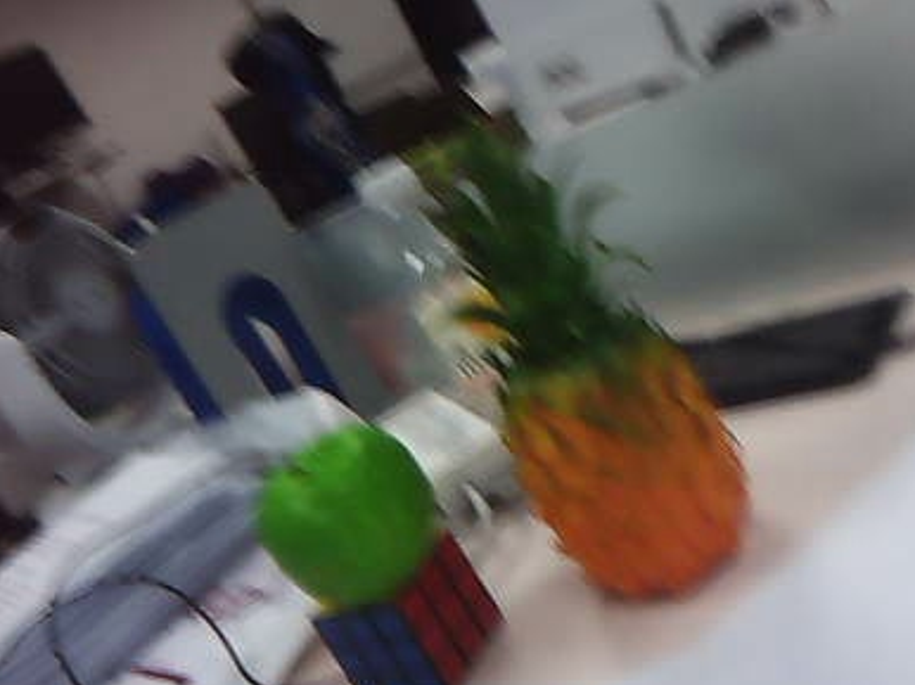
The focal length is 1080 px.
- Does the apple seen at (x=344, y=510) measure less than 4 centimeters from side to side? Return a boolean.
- false
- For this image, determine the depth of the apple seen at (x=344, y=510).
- approximately 48.0 centimeters
